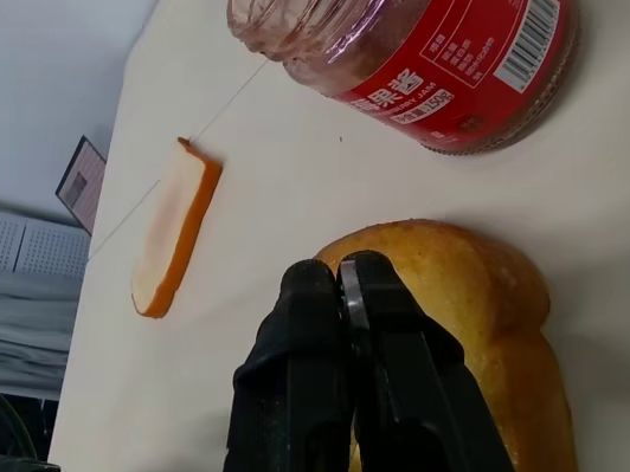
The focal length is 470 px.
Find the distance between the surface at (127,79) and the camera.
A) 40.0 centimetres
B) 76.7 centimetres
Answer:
B
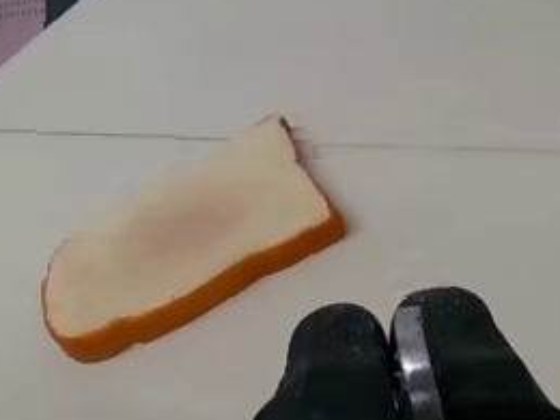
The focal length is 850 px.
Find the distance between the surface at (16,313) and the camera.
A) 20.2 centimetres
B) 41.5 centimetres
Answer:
B
